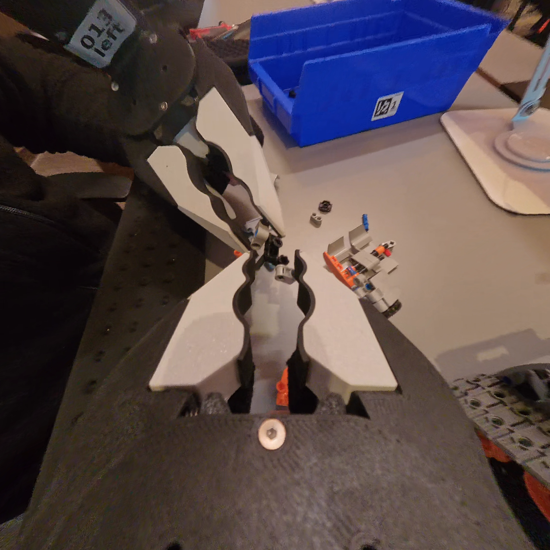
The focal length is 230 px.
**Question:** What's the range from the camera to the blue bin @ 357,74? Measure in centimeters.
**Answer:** around 28.0 centimeters

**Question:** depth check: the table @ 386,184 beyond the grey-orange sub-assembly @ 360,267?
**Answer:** yep

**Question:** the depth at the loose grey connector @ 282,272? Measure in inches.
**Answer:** around 5.6 inches

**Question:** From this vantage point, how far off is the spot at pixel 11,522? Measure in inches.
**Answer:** around 11.3 inches

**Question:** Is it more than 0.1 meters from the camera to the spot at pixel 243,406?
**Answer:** yep

